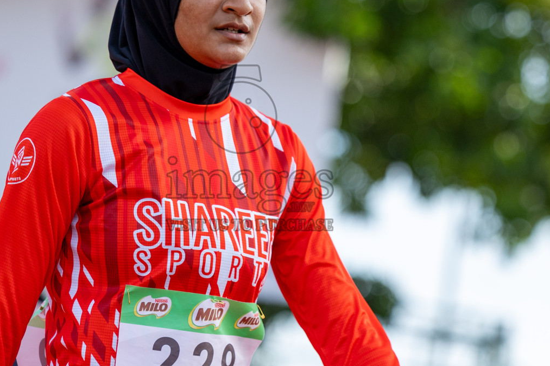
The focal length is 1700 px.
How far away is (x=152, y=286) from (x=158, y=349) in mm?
103

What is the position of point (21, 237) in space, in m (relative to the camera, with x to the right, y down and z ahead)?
(-0.40, 0.09, 2.65)

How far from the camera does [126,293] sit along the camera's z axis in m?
2.73

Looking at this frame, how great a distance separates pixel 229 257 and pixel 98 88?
38 centimetres

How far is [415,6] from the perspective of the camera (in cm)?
1137

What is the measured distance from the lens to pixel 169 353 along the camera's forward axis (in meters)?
2.77

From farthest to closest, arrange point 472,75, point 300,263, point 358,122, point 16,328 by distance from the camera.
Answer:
point 358,122 → point 472,75 → point 300,263 → point 16,328

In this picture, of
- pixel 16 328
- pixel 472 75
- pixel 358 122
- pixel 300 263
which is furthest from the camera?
pixel 358 122

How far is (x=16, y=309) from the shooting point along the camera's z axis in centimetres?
266

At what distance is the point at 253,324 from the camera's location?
9.85 feet

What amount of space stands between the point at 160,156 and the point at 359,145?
1005 cm

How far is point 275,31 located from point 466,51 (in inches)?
55.8

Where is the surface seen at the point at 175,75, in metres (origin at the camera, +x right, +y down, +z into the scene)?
(-0.18, -0.19, 2.99)

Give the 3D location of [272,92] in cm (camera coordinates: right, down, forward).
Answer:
(-2, -62, 1173)

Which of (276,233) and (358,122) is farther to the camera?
(358,122)

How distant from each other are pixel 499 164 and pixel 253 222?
28.5ft

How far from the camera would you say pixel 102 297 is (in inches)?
108

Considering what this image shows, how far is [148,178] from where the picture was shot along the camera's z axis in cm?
280

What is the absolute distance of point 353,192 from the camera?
13187mm

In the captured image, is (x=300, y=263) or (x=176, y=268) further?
(x=300, y=263)

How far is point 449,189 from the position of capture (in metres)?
12.4

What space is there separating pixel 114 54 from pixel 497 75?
330 inches

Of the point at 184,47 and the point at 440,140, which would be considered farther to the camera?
the point at 440,140
